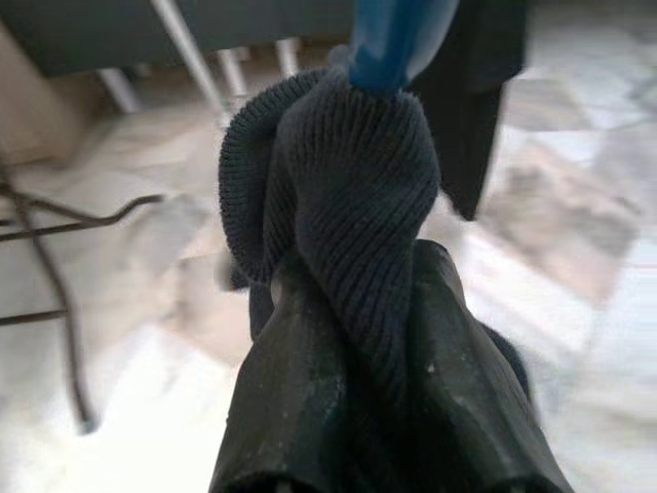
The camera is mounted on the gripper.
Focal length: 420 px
Work out how much farther the point at column 585, row 275 lies from the camera than the point at column 169, row 21 does. In inches, please. Return JSON. Answer: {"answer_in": 9.6}
Range to the point at column 345, row 89? In inches, please. Return JSON. Answer: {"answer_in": 2.5}
Note to self: check how much farther the point at column 250, row 106 is from the camera than the point at column 302, row 215. In inches, please. Return JSON. Answer: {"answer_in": 1.1}
Find the real distance, not the image one, between the point at column 401, row 455 and the point at column 169, row 21. In inches, please. Return JSON. Answer: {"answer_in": 26.4}
Can you tell how far the point at column 14, row 328 is from the camera? In inches, please. Return JSON. Answer: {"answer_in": 36.8}
Depth of the point at column 401, row 455 from the viewer? In inches, please. Return JSON. Answer: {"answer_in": 2.4}
How far is it from the point at column 585, row 275 over to the point at column 250, row 106? In inches, please. Return JSON. Answer: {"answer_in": 35.7}
